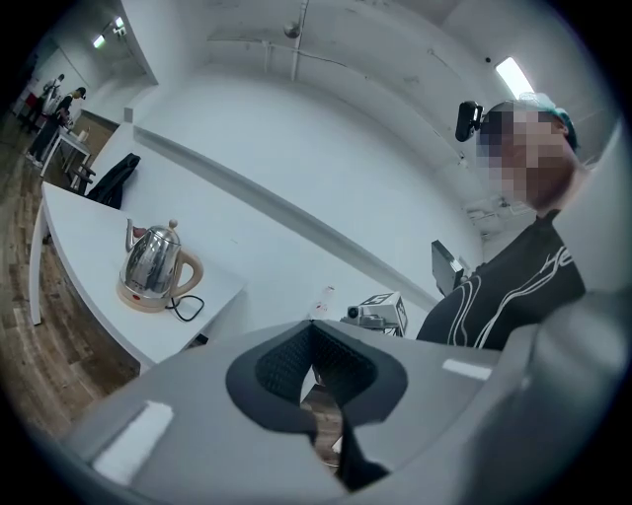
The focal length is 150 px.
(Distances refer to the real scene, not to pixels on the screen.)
distance from the spot at pixel (x=310, y=122) to the spot at pixel (x=221, y=143) is roughly 88cm
distance from the spot at pixel (x=234, y=163) to the spot at pixel (x=317, y=184) is roughly 73cm
distance from the spot at pixel (x=197, y=190) to the spot at pixel (x=352, y=224) is roughly 144cm
